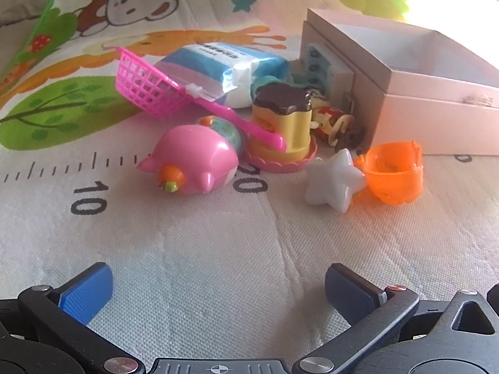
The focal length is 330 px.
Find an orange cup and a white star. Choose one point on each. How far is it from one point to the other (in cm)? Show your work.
Orange cup: pixel (403, 157), depth ≈ 19.4 cm
White star: pixel (333, 179), depth ≈ 18.4 cm
Offset in the image plane ≈ 5.7 cm
Depth offset = 19.4 - 18.4 = 1.0 cm
Straight-line distance = sqrt(offset in the image plane^2 + depth offset^2) = sqrt(5.7^2 + 1.0^2) = 5.8 cm
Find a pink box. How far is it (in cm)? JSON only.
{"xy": [420, 87], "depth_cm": 19.9}
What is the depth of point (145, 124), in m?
0.26
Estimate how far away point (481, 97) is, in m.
0.20
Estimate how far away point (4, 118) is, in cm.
28.7
